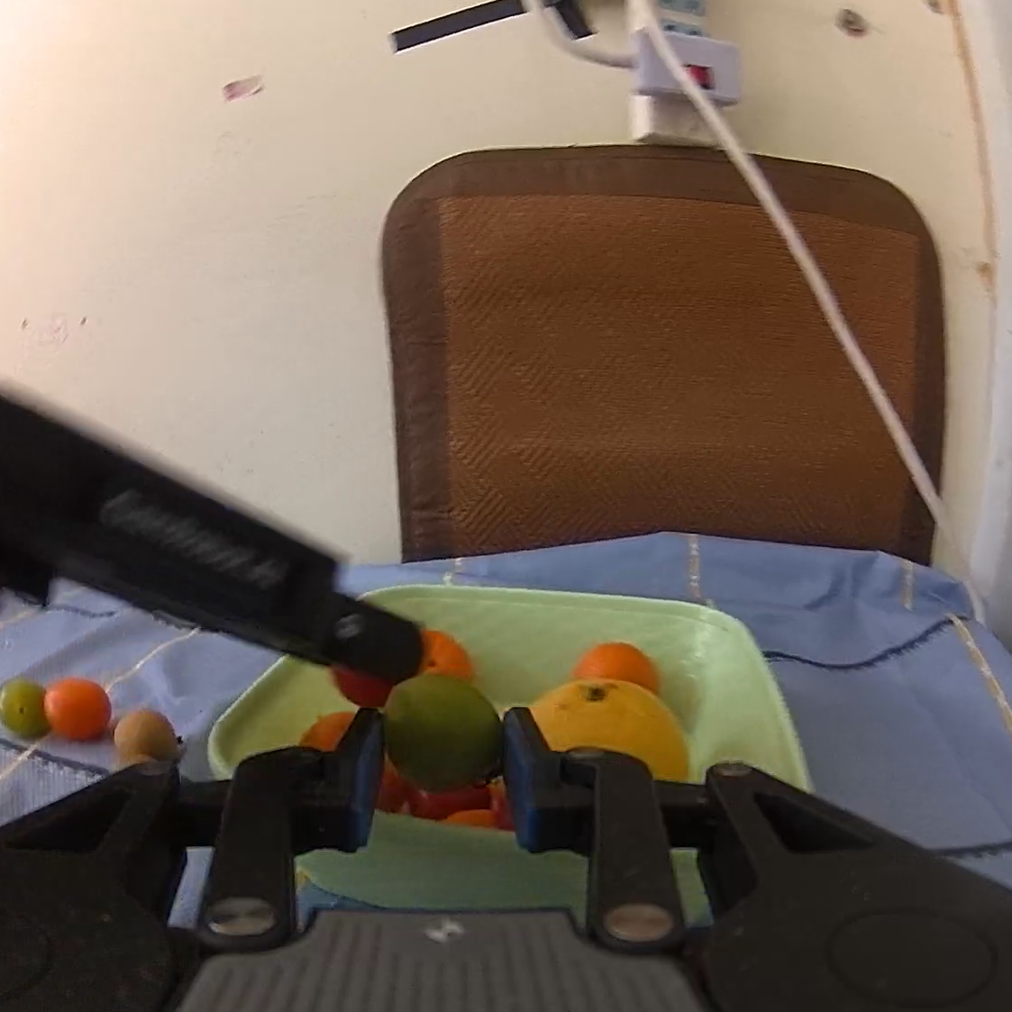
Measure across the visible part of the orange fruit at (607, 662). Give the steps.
Real span ~ 3.4 cm
Edges: (580, 658), (658, 671)
Span in the image = sqrt((658 - 580)**2 + (671 - 658)**2) = 79 px
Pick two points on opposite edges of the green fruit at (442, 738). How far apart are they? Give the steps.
Real span ~ 2.5 cm
Edges: (442, 676), (442, 790)
Span in the image = 790 - 676 = 114 px
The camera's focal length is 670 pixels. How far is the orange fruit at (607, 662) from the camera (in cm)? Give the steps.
Distance = focal length * real span / span in the image = 670 * 3.4 / 79 = 28.8 cm
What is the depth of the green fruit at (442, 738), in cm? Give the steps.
Distance = focal length * real span / span in the image = 670 * 2.5 / 114 = 14.7 cm
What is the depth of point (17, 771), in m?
0.24
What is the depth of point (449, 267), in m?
0.39
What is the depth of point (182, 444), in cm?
50.1
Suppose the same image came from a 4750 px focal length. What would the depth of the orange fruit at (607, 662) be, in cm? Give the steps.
Distance = focal length * real span / span in the image = 4750 * 3.4 / 79 = 204.4 cm
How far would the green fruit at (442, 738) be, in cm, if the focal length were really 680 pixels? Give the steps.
Distance = focal length * real span / span in the image = 680 * 2.5 / 114 = 14.9 cm
